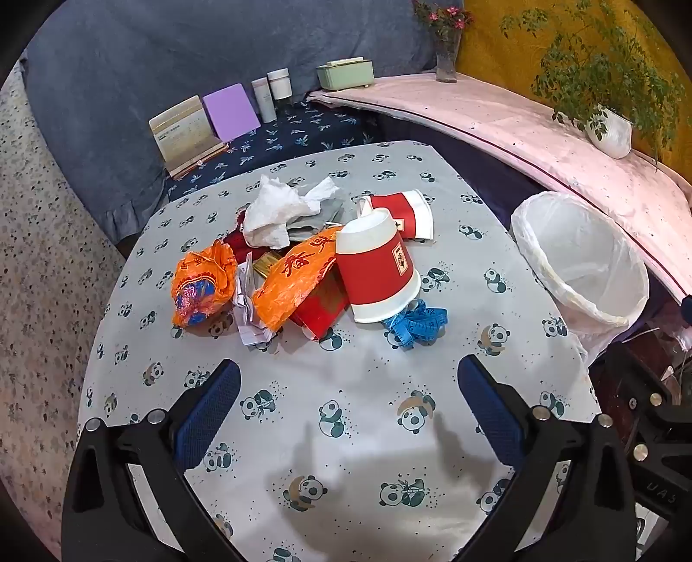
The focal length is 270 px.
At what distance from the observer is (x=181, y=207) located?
19.86 inches

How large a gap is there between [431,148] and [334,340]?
0.457 metres

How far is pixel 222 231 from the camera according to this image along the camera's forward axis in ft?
1.322

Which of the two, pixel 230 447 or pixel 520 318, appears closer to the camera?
pixel 230 447

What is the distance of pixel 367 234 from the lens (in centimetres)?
21.2

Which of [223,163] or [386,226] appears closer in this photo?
[386,226]

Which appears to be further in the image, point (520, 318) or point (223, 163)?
point (223, 163)

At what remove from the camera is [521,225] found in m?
0.286

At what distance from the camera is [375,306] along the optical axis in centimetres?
23.7

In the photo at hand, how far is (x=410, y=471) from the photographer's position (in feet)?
0.548

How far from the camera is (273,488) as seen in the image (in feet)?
0.552

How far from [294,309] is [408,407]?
0.416 feet

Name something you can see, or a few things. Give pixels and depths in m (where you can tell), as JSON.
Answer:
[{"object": "blue tape measure", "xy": [418, 324], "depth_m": 0.229}, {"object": "upside-down red paper cup", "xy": [376, 268], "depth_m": 0.223}, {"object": "red packet", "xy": [320, 309], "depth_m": 0.249}, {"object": "panda-print table", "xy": [346, 411], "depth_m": 0.209}, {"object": "white-lined bin", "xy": [580, 255]}]

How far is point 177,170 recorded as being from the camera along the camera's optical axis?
0.679 meters

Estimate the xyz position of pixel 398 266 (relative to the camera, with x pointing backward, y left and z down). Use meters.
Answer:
(-0.231, -0.046, -0.012)

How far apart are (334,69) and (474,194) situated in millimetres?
757

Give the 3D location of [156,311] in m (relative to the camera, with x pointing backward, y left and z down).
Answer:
(-0.313, 0.275, 0.044)

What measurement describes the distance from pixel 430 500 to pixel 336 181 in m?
0.452
